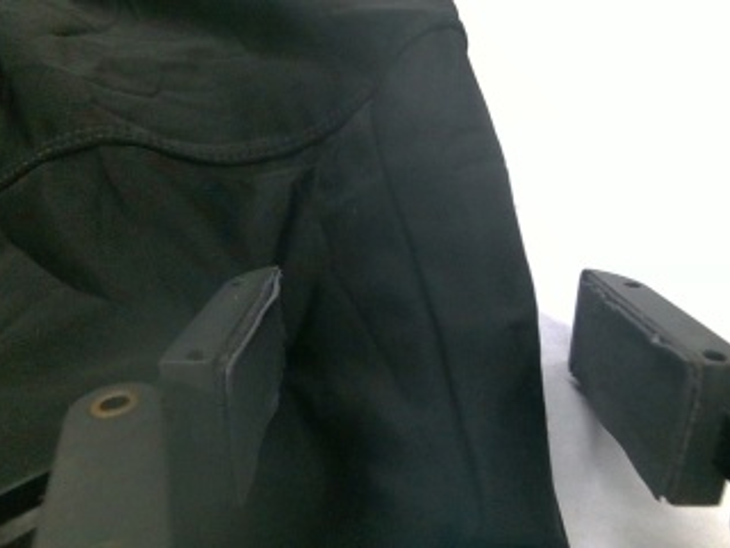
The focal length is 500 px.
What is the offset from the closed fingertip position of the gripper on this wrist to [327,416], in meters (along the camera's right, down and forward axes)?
(-0.022, 0.028, 0.007)

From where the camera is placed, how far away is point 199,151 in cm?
18.2

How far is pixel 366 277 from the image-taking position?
5.30 inches

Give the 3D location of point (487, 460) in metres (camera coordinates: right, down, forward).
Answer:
(0.023, 0.035, 0.093)

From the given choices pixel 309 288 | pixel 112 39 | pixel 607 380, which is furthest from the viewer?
pixel 112 39

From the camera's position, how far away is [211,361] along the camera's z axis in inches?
2.64

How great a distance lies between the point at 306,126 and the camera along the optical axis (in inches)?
6.80

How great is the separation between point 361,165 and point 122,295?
90 millimetres

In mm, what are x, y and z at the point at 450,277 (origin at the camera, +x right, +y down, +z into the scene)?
(20, 1, 116)

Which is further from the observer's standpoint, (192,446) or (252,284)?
(252,284)

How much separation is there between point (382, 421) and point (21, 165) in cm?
17.3

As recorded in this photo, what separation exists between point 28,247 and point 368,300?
0.442 ft

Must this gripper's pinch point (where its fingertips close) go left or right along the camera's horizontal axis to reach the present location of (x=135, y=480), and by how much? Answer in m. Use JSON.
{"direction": "left", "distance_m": 0.038}

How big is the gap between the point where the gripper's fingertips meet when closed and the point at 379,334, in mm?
17

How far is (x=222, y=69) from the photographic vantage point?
188 mm

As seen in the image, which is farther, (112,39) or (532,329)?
(112,39)

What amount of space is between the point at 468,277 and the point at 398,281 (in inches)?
0.75

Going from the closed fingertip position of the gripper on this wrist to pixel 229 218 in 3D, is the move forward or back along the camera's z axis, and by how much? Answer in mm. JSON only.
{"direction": "forward", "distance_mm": 59}

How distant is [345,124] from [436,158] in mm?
43

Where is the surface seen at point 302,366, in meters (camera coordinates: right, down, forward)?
(-0.017, 0.025, 0.134)

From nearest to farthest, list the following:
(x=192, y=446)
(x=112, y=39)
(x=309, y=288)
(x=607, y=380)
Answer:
(x=192, y=446) < (x=607, y=380) < (x=309, y=288) < (x=112, y=39)

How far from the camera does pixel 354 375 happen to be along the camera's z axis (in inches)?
4.74

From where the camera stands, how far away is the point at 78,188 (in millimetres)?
186

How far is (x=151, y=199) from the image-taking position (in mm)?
180

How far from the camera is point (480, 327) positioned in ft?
0.352

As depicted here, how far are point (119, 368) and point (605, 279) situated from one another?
13.6 centimetres
